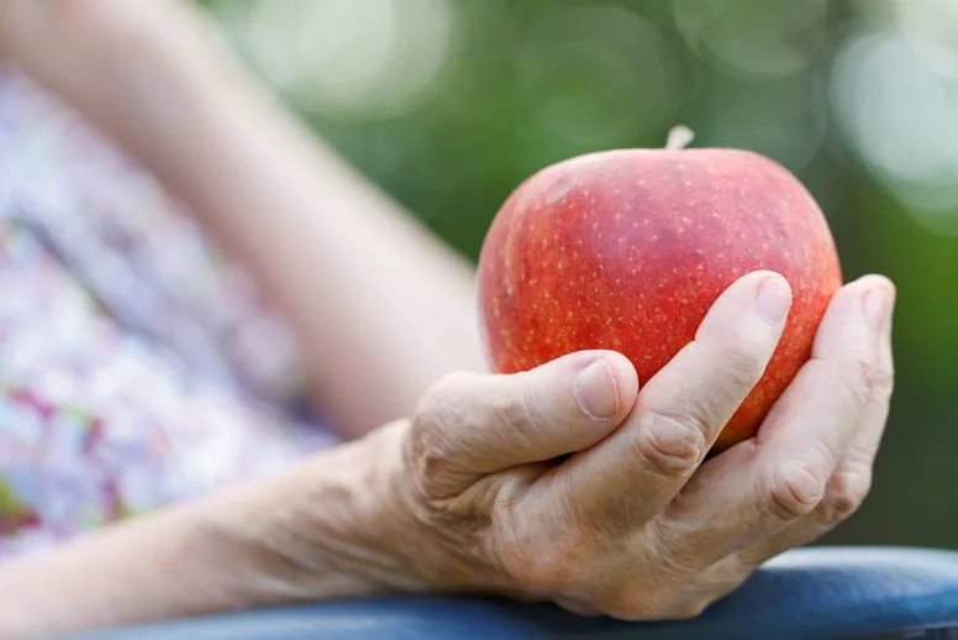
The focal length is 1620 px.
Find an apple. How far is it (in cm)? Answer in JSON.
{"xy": [651, 260], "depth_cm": 34.3}
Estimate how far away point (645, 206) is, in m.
0.347
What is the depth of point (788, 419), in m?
0.337
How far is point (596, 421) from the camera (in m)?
0.321
